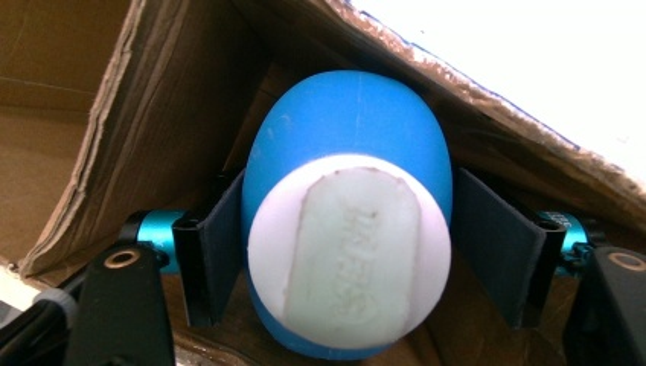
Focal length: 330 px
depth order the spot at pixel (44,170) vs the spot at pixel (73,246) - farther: the spot at pixel (44,170)
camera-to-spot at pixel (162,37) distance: 3 in
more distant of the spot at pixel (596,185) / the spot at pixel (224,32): the spot at pixel (224,32)
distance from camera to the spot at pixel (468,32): 9 in
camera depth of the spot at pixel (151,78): 4 in
